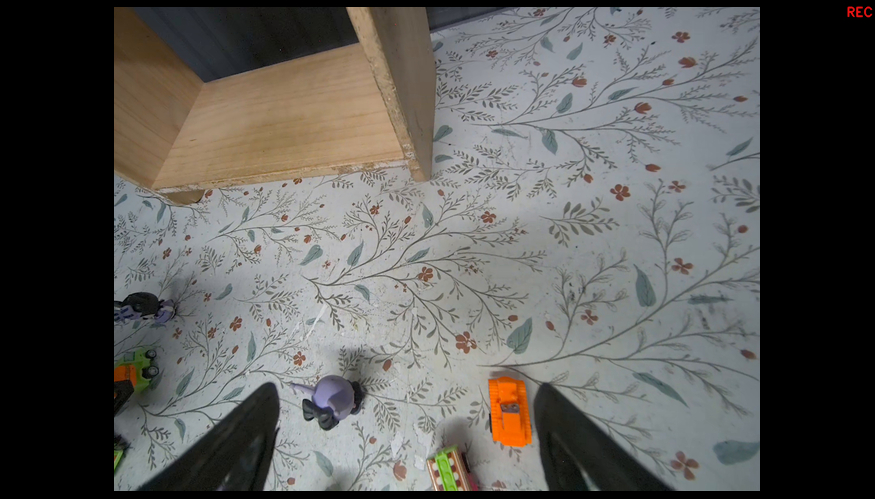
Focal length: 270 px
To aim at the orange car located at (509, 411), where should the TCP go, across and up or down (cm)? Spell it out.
Right: eight centimetres, then down: eleven centimetres.
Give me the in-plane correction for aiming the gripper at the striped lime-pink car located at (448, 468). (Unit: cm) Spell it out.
Right: three centimetres, then down: fourteen centimetres.
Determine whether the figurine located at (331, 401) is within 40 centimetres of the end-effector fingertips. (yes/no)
Yes.
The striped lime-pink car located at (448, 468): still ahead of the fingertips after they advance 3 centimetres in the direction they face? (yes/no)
Yes.
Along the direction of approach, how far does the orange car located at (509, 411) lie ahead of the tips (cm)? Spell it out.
Six centimetres.
